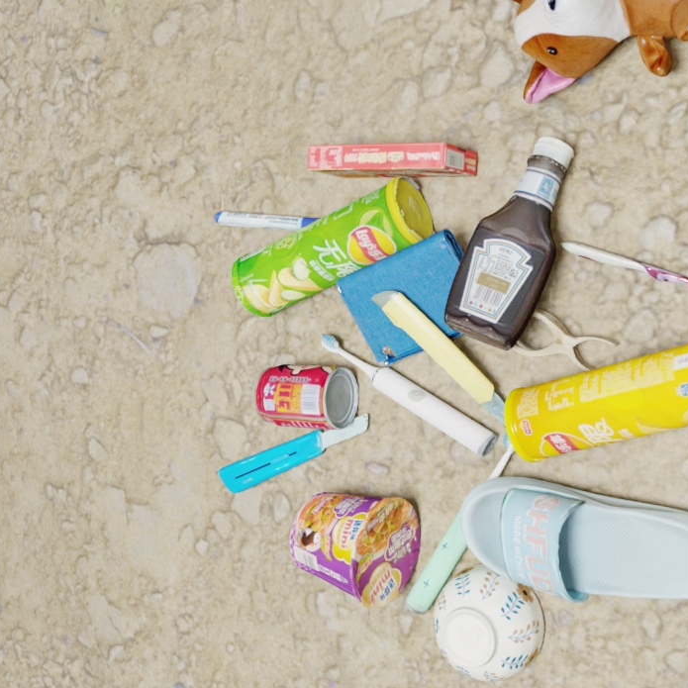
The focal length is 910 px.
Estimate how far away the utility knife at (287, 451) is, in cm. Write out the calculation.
Edges: (223, 483), (368, 421)
True size across the view ≈ 17.4 cm
Size in the image = √((368 − 223)² + (483 − 421)²) = 158 px
Distance = focal length × true size ÷ size in the image = 910 × 17.4 ÷ 158 = 100.2 cm
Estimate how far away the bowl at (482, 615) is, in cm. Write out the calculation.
Edges: (482, 564), (482, 680)
True size across the view ≈ 11.3 cm
Size in the image = 680 − 564 = 116 px
Distance = focal length × true size ÷ size in the image = 910 × 11.3 ÷ 116 = 88.6 cm
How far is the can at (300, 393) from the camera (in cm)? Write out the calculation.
Edges: (255, 394), (358, 398)
True size across the view ≈ 10.9 cm
Size in the image = √((358 − 255)² + (398 − 394)²) = 103 px
Distance = focal length × true size ÷ size in the image = 910 × 10.9 ÷ 103 = 96.3 cm
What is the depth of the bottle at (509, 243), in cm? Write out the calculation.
Edges: (555, 139), (477, 340)
True size across the view ≈ 19.8 cm
Size in the image = √((555 − 477)² + (340 − 139)²) = 216 px
Distance = focal length × true size ÷ size in the image = 910 × 19.8 ÷ 216 = 83.4 cm
